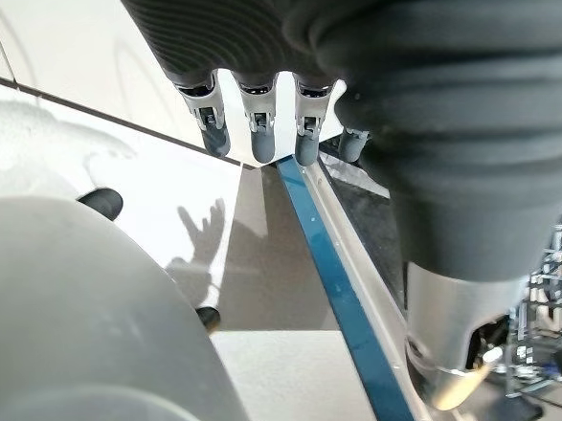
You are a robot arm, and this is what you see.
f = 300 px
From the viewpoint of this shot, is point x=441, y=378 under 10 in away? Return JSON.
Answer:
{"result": true}
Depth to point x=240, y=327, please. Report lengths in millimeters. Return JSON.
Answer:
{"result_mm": 690}
